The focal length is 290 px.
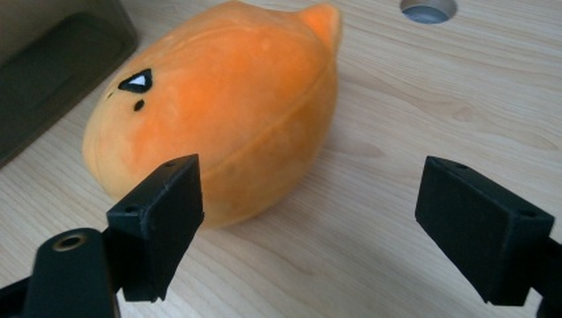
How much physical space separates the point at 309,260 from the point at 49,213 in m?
0.194

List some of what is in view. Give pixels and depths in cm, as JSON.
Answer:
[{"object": "plush toy", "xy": [219, 105], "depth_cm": 13.1}]

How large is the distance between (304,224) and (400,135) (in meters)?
0.095

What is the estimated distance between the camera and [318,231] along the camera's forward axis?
18.3 cm

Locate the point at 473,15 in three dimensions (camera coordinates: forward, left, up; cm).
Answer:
(25.5, -17.3, 12.8)

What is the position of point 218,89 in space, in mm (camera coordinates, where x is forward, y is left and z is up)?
(133, 29, 32)

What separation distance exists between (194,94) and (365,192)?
0.126 metres

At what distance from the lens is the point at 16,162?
0.787 ft

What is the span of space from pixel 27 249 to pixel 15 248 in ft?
0.033

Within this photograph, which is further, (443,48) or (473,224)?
(443,48)

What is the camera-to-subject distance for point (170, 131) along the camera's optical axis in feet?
0.368

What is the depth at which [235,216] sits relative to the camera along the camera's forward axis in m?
0.153

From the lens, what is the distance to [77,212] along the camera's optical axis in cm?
21.0

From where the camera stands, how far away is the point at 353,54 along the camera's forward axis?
0.250 metres

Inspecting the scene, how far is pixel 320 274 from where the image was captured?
0.172 m

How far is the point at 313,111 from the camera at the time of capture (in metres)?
0.150

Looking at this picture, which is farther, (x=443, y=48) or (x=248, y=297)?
(x=443, y=48)

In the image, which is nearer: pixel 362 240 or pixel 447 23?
pixel 362 240
